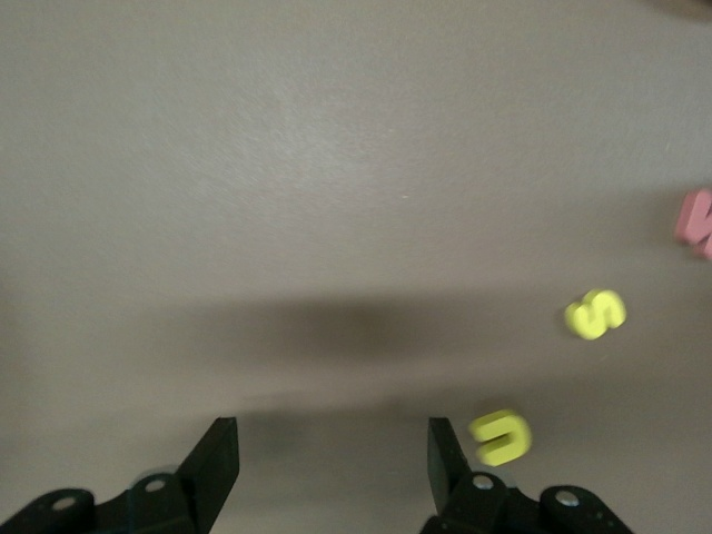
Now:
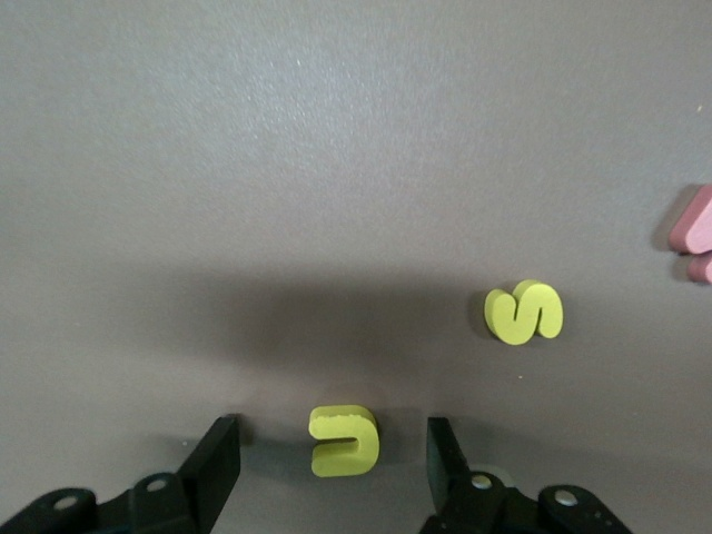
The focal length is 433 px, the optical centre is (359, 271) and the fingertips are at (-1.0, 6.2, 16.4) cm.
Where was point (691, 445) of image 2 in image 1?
out of view
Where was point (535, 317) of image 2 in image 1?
[606, 315]
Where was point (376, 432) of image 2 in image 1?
[524, 424]
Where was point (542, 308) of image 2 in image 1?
[609, 308]
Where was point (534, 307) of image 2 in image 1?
[604, 308]
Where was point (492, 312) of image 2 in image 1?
[574, 320]
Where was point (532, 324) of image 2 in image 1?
[604, 320]
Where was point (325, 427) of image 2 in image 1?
[488, 431]
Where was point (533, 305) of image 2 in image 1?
[602, 307]
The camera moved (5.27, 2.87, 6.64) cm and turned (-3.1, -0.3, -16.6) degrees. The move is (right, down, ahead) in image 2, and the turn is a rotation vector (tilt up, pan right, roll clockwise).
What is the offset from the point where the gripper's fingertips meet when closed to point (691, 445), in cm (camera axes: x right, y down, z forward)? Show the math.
Same point in image 1: out of view, so can't triangulate
Depth by eye ~ 16.3 cm
Right of the camera = (x - centre x) * depth / focal length = (691 - 359) * 16.3 / 433 = 12.5 cm
Down from the camera = (y - centre y) * depth / focal length = (445 - 271) * 16.3 / 433 = 6.6 cm
From the fingertips = (right, down, depth) - fingertips = (12.5, 6.6, 16.3) - (-1.0, 6.2, 16.4) = (13.5, 0.4, -0.1) cm
Would the fingertips close on that exact spot? no
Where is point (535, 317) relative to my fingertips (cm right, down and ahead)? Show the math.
Same point in image 1: (606, 315)
Lens distortion: small
Without the rotation = (606, 315) rotated by (3.1, 0.3, 16.6) degrees = (587, 360)
Parallax in x = 587 - 535 = 52 px
Pixels from centre = 587 - 359 = 228 px
Depth = (focal length * move right - pixels from centre * move ahead) / parallax = (433 * 5.27 - 228 * 6.64) / 52 = (2281.91 - 1513.92) / 52 = 767.99 / 52 = 14.8 cm
Right of the camera = (x - centre x) * depth / focal length = (535 - 359) * 14.8 / 433 = 6.0 cm
Down from the camera = (y - centre y) * depth / focal length = (317 - 271) * 14.8 / 433 = 1.6 cm
From the fingertips = (right, down, depth) - fingertips = (6.0, 1.6, 14.8) - (-1.0, 6.2, 16.4) = (7.0, -4.6, -1.6) cm
Would the fingertips close on that exact spot? no
